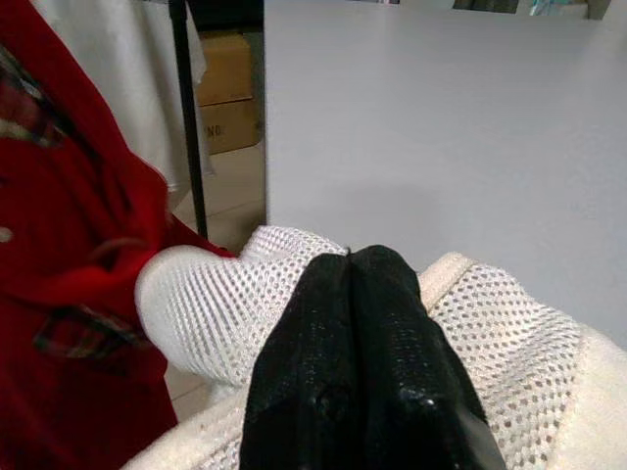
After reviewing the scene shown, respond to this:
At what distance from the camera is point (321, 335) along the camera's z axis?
63 millimetres

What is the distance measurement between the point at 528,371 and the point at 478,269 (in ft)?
0.089

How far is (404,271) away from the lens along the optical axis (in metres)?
0.083

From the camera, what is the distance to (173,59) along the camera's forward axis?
76.3 centimetres

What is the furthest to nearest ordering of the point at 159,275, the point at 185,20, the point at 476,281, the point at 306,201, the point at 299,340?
1. the point at 185,20
2. the point at 306,201
3. the point at 159,275
4. the point at 476,281
5. the point at 299,340

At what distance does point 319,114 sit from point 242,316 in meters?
0.218

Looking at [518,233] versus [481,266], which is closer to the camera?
[481,266]

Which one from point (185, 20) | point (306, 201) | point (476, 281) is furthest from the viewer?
point (185, 20)

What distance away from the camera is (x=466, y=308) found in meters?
0.100

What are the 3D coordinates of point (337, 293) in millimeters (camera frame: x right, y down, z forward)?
(5, 12, 75)

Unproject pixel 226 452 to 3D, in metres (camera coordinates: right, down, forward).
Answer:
(-0.018, 0.046, 0.079)

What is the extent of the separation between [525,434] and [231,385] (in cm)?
7.1

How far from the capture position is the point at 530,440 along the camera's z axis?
79 mm

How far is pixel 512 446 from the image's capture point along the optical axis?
7.9 cm

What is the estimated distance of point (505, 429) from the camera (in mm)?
82

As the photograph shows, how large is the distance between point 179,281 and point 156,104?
0.715 m

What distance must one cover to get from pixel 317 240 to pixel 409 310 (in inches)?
2.58

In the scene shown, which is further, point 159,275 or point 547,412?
point 159,275

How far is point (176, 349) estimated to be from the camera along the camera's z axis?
0.120 m

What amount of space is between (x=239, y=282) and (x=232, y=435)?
0.045 metres

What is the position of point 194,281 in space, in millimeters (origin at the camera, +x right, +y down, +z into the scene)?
(-38, 17, 125)

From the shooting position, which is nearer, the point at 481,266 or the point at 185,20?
the point at 481,266

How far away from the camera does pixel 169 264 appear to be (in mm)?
137
